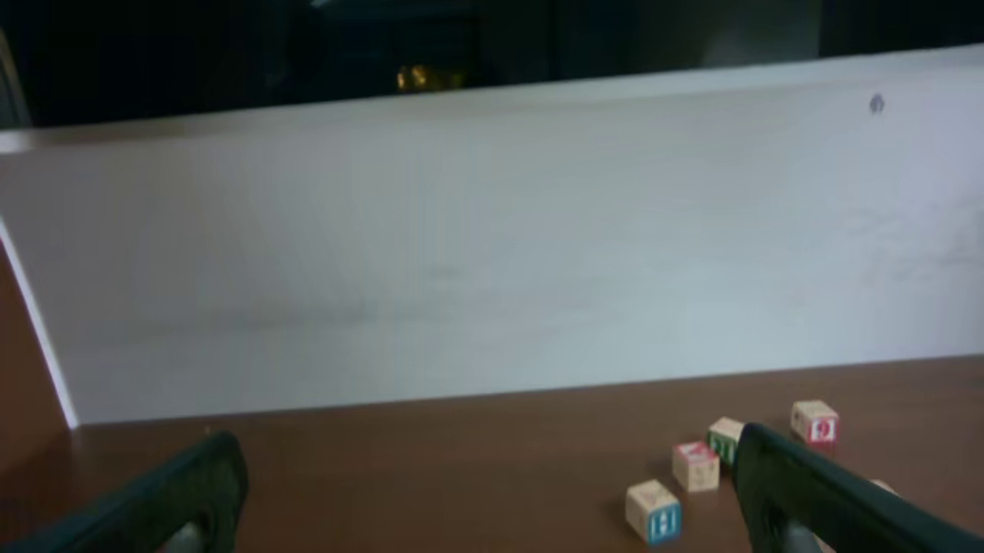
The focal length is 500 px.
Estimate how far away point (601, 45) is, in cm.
64.8
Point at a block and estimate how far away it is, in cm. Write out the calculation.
Location: (654, 515)
Opposite edges: (627, 520), (678, 503)
Apparent span = √((678 − 627)² + (520 − 503)²) = 54 px
Physical span ≈ 4.5 cm
Distance from the camera = focal length × physical span ÷ apparent span = 500 × 4.5 ÷ 54 = 41.7 cm
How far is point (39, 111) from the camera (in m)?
0.66
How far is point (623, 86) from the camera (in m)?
0.58
